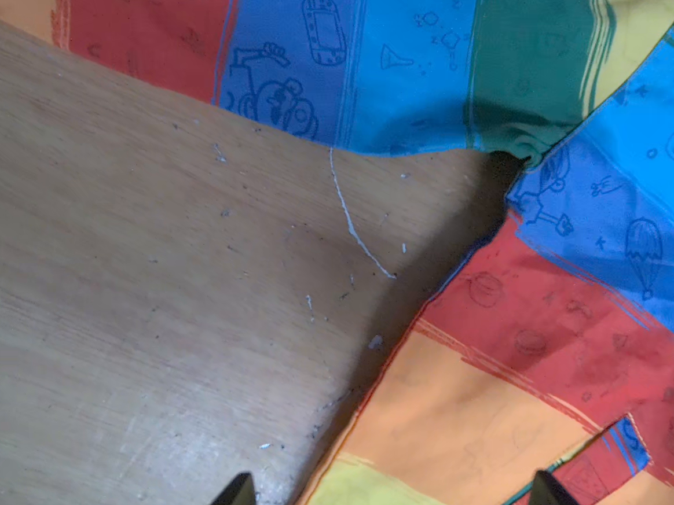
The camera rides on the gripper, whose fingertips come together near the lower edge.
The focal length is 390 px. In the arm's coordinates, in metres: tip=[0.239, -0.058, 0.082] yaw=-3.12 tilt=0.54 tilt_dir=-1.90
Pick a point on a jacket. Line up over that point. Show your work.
Jacket: pixel (597, 292)
Going straight down, the gripper lands at: (340, 397)
Offset right in the picture: about 0.120 m
Offset up in the picture: about 0.042 m
Picture right, in the arm's axes = (cos(yaw), sin(yaw)) = (cos(-3.12), sin(-3.12)) = (-1.000, -0.022)
Picture up, in the arm's axes = (-sin(yaw), cos(yaw)) = (0.022, -1.000)
Move = offset right * picture right + offset up * picture up = 0.120 * (-1.000, -0.022) + 0.042 * (0.022, -1.000) = (-0.119, -0.045) m
New position = tip + move = (0.239, -0.058) + (-0.119, -0.045) = (0.120, -0.103) m
Distance to move = sqrt((-0.119)^2 + (-0.045)^2) = 0.127 m
Already lined up (within 0.02 m)? 0.127 >= 0.02, so no
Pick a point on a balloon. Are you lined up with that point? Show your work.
Balloon: pixel (644, 251)
Going straight down, the gripper lands at: (340, 397)
Offset right in the picture: about 0.144 m
Offset up in the picture: about 0.061 m
Picture right, in the arm's axes = (cos(yaw), sin(yaw)) = (cos(-3.12), sin(-3.12)) = (-1.000, -0.022)
Picture up, in the arm's axes = (-sin(yaw), cos(yaw)) = (0.022, -1.000)
Move = offset right * picture right + offset up * picture up = 0.144 * (-1.000, -0.022) + 0.061 * (0.022, -1.000) = (-0.143, -0.064) m
New position = tip + move = (0.239, -0.058) + (-0.143, -0.064) = (0.096, -0.122) m
Distance to move = sqrt((-0.143)^2 + (-0.064)^2) = 0.157 m
Lined up (within 0.02 m)? 0.157 >= 0.02, so no
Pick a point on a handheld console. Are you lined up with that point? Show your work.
Handheld console: pixel (323, 32)
Going straight down, the gripper lands at: (340, 397)
Offset right in the picture: about -0.009 m
Offset up in the picture: about 0.148 m
Picture right, in the arm's axes = (cos(yaw), sin(yaw)) = (cos(-3.12), sin(-3.12)) = (-1.000, -0.022)
Picture up, in the arm's axes = (-sin(yaw), cos(yaw)) = (0.022, -1.000)
Move = offset right * picture right + offset up * picture up = -0.009 * (-1.000, -0.022) + 0.148 * (0.022, -1.000) = (0.012, -0.148) m
New position = tip + move = (0.239, -0.058) + (0.012, -0.148) = (0.251, -0.206) m
Distance to move = sqrt(0.012^2 + (-0.148)^2) = 0.148 m
Lined up (within 0.02 m)? 0.148 >= 0.02, so no
